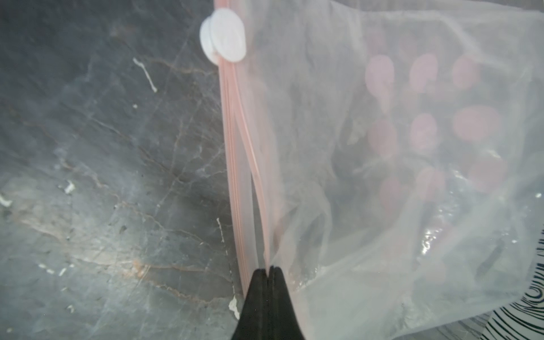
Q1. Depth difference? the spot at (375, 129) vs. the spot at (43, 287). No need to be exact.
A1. Roughly 50 millimeters

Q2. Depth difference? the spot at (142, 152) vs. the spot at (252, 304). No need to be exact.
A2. Roughly 22 millimeters

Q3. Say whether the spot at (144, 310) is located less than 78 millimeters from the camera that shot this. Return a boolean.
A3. False

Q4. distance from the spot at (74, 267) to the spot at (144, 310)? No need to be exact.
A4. Roughly 39 millimeters

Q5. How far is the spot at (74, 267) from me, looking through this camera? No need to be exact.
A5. Roughly 87 millimeters

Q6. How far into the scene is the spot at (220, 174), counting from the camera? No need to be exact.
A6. Roughly 108 millimeters

